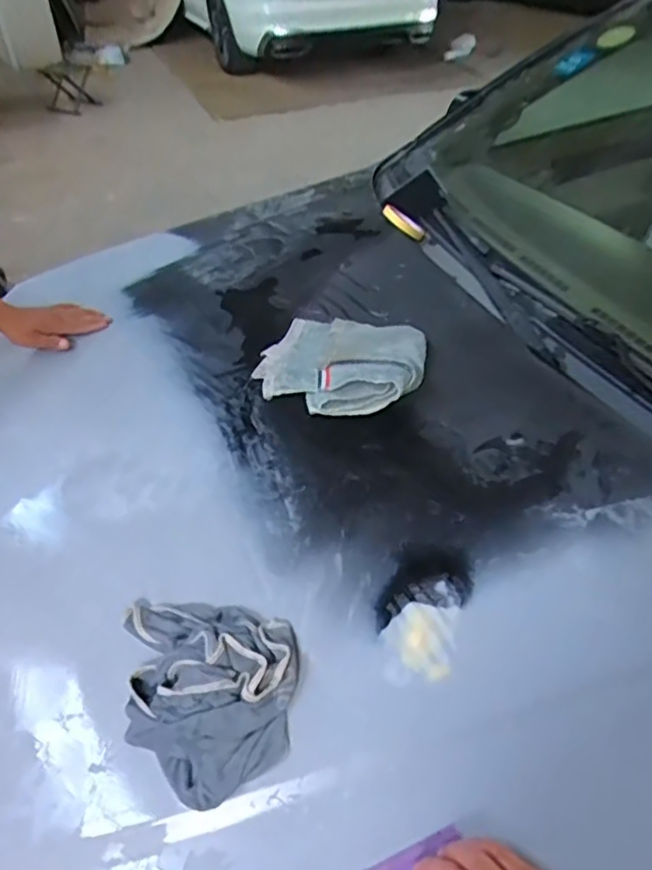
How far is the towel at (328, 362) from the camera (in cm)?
90.0
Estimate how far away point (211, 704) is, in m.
0.575
